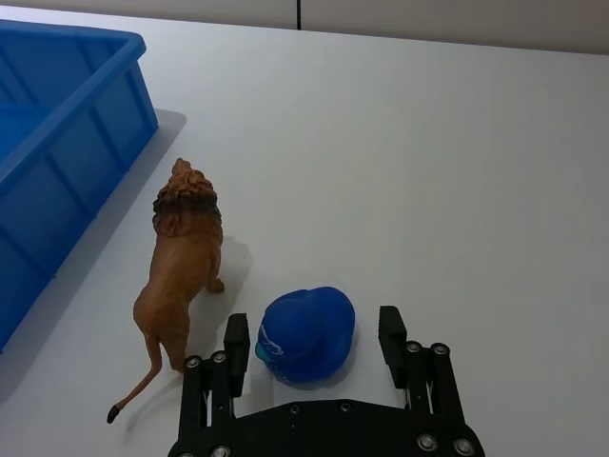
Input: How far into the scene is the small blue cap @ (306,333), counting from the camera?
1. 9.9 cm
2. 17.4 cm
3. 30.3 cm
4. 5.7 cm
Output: 2.
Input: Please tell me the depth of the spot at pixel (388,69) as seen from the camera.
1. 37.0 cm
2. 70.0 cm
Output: 1.
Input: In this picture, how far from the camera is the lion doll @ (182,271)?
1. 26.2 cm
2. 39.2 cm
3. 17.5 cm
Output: 3.
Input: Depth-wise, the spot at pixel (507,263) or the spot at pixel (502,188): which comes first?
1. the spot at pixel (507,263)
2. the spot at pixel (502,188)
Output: 1.
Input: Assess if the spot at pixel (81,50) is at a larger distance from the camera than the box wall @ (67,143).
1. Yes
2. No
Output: 1.
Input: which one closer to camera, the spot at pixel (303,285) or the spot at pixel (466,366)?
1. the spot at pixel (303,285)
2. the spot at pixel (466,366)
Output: 2.
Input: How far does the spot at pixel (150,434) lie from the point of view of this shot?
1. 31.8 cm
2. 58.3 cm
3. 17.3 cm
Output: 3.
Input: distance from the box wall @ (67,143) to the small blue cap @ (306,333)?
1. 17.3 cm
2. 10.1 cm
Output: 1.
